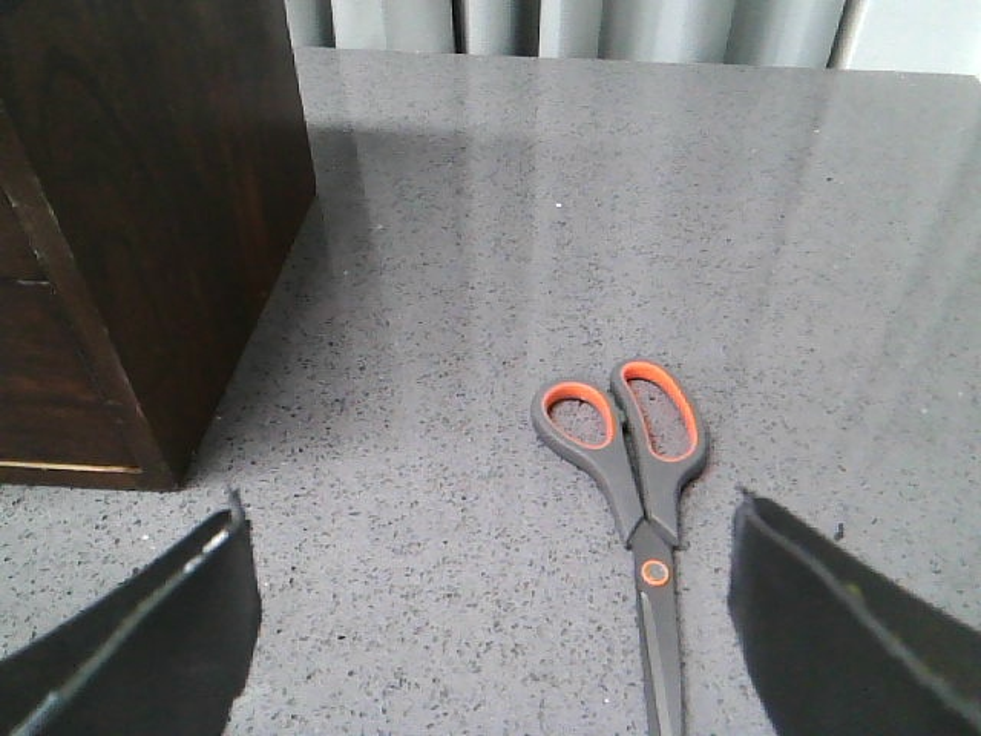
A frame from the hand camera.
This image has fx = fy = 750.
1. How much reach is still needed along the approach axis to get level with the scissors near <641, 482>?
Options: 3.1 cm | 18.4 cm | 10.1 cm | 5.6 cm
18.4 cm
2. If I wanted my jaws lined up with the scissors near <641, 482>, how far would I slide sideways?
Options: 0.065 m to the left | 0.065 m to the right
0.065 m to the right
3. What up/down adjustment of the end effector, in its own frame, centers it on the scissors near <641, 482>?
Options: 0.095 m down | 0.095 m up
0.095 m down
